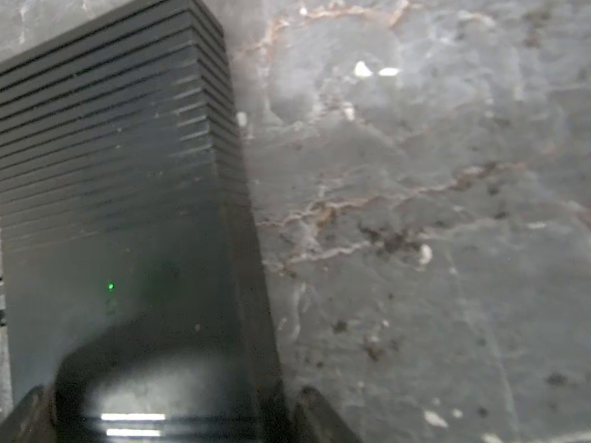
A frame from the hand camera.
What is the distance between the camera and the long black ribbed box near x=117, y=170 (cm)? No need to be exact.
9 cm
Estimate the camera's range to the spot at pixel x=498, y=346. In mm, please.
101 mm
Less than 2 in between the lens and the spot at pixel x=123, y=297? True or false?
False
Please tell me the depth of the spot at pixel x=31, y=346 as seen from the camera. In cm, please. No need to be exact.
9 cm
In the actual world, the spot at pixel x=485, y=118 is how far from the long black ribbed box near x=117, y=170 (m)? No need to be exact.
0.08 m
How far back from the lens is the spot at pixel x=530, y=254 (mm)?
100 mm
